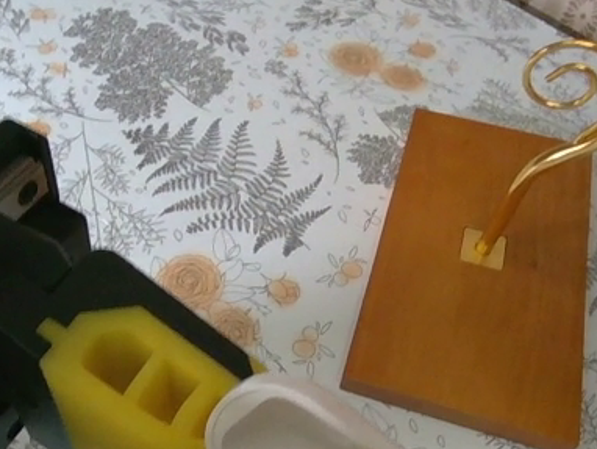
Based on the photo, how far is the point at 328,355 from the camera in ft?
1.122

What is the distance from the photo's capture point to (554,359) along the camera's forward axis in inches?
13.00

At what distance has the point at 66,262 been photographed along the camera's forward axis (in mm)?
109

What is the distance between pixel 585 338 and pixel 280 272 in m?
0.180

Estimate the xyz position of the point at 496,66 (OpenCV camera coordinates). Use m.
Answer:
(0.154, -0.123, 0.499)

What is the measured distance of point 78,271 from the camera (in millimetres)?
109

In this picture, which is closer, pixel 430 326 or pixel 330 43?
pixel 430 326

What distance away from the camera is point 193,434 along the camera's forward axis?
4.11 inches

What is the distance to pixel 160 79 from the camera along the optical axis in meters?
0.472

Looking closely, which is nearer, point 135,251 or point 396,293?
point 396,293

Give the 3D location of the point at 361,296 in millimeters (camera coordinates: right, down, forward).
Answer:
(37, 43, 367)

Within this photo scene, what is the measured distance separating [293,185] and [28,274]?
12.44 inches

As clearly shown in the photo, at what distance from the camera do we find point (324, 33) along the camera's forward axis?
0.515m

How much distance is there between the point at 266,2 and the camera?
53.7 centimetres

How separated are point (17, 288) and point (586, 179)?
38.7cm

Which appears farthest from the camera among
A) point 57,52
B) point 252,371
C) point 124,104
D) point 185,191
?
point 57,52

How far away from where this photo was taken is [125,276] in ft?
0.369

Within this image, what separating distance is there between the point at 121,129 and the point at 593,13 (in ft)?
1.284

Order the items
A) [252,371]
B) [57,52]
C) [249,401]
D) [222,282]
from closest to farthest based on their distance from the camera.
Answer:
1. [249,401]
2. [252,371]
3. [222,282]
4. [57,52]

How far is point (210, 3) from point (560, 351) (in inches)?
15.42

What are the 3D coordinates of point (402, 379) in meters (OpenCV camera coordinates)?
(0.054, 0.081, 0.318)

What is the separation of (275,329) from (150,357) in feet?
0.808

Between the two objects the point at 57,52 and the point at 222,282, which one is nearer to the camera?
the point at 222,282
